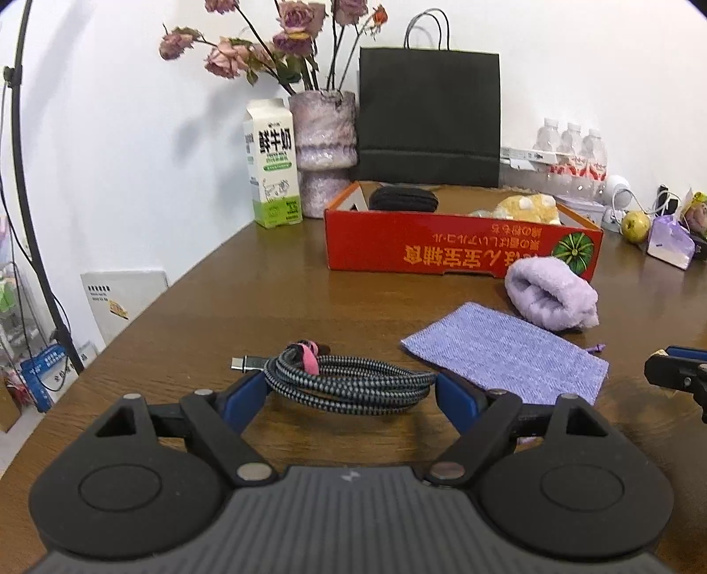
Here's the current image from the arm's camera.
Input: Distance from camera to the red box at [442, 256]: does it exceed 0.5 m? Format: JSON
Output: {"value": false}
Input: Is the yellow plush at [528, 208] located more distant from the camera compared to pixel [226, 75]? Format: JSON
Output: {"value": false}
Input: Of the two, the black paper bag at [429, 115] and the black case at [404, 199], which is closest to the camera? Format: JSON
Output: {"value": "black case"}
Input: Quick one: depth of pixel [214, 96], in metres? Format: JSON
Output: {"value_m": 0.604}
